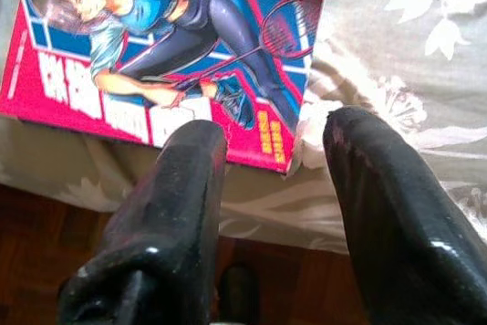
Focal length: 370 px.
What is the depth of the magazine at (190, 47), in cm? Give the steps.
Actual size ≈ 20.2 cm
Edges: (16, 13), (307, 70)
Apparent size = √((307 − 16)² + (70 − 13)²) = 297 px
Distance = focal length × actual size / apparent size = 370 × 20.2 / 297 = 25.2 cm
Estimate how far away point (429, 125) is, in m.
0.263
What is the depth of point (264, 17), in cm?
25.1
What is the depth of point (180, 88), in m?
0.250
